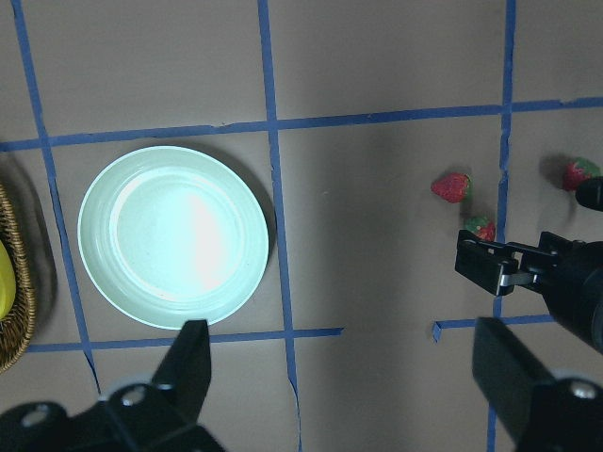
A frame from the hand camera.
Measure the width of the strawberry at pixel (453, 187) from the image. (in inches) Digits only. 1.3
